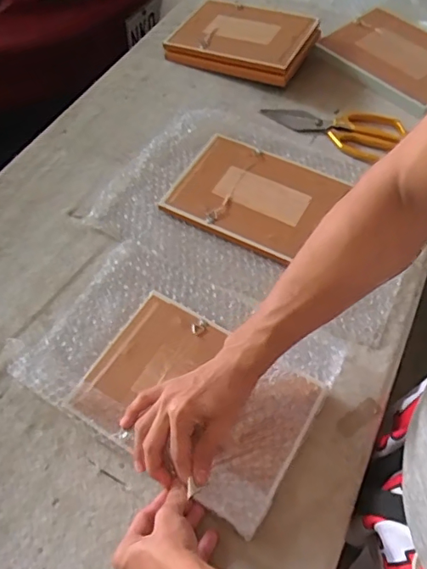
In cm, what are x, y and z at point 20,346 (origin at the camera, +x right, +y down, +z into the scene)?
(-20.6, 6.6, 51.1)

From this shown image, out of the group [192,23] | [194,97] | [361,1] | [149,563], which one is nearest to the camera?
[149,563]

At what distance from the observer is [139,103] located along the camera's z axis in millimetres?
800

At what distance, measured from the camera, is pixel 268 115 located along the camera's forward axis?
78.6 cm

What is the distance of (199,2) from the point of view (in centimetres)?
95.5

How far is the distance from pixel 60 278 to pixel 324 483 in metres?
0.39

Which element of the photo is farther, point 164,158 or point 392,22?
point 392,22

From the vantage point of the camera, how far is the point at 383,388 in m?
0.53

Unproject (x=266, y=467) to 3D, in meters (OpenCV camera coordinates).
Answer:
(0.052, 0.180, 0.470)

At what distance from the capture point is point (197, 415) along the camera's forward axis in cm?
43.9

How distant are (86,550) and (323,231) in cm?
36.4

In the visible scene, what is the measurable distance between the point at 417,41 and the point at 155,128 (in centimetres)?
51.1

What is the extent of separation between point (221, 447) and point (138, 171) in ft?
1.37

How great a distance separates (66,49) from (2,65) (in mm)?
178

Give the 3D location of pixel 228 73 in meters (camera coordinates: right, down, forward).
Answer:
(0.027, -0.369, 0.832)

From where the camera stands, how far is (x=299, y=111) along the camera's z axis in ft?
2.62

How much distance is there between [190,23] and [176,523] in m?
0.85

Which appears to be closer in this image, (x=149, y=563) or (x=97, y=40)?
(x=149, y=563)

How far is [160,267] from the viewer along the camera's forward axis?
61.4 cm

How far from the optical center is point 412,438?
1.373 ft

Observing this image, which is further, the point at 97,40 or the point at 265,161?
the point at 97,40

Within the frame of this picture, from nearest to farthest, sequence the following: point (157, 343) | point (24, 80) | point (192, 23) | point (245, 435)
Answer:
point (245, 435) → point (157, 343) → point (192, 23) → point (24, 80)

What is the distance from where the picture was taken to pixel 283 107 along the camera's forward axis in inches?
31.74
